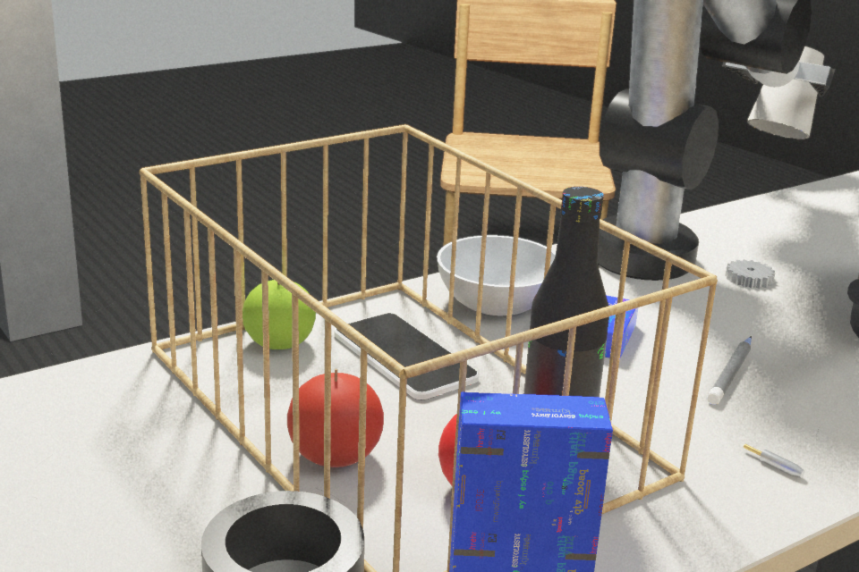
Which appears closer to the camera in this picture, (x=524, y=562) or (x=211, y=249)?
(x=524, y=562)

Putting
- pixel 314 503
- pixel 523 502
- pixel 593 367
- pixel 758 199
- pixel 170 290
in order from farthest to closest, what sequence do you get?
pixel 758 199, pixel 170 290, pixel 593 367, pixel 314 503, pixel 523 502

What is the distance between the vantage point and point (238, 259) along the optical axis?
0.869 m

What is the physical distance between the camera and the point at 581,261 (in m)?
0.851

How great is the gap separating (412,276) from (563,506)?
9.003 ft

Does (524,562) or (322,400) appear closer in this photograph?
(524,562)

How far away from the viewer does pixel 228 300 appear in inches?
127.89

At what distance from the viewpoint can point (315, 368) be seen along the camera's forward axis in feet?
3.474

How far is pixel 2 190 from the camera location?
280.9 centimetres

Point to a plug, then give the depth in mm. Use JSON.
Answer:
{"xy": [778, 461], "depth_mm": 937}

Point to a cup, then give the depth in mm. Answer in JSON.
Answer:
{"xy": [787, 105], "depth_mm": 1547}

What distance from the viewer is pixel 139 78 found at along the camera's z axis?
527.3cm

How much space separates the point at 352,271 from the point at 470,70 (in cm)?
245.9

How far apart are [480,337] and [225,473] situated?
0.311 metres

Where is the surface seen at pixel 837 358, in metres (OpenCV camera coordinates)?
(0.397, 0.071, 1.121)

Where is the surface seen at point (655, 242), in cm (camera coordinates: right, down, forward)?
(25.0, -4.8, 127.2)

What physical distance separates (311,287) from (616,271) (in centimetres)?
214.8

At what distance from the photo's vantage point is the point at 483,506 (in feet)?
2.340

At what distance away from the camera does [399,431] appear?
28.16 inches
